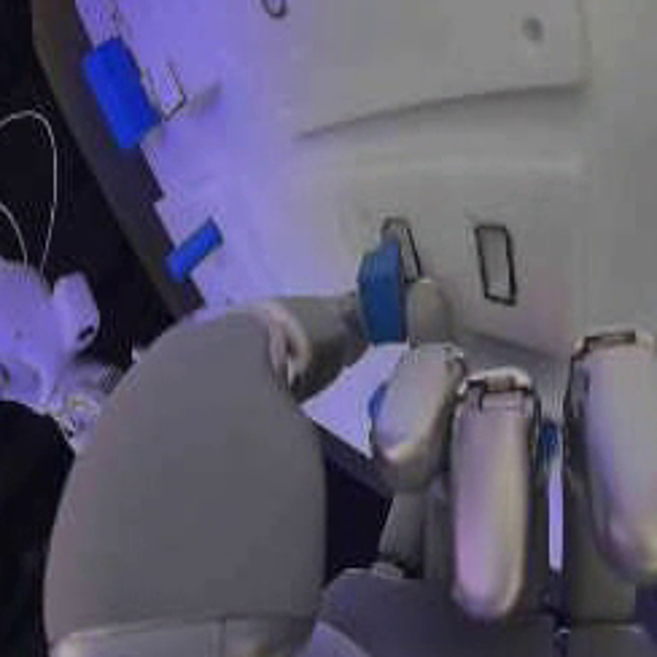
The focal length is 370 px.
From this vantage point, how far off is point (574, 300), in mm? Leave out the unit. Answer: 88
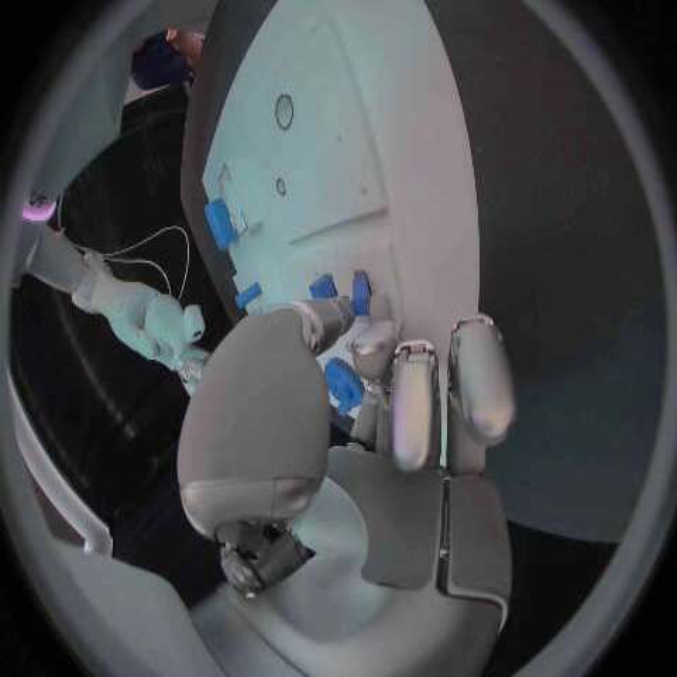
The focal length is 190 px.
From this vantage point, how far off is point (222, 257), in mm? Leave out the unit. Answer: 372
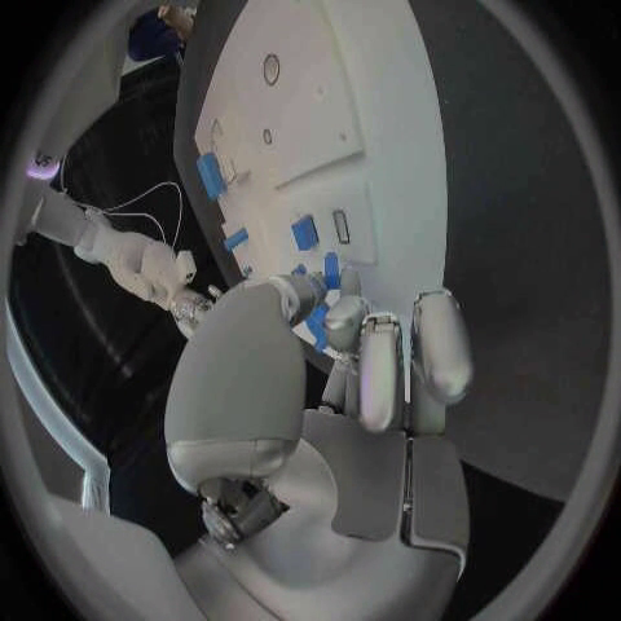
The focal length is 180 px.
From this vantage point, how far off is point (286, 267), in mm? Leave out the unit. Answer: 243
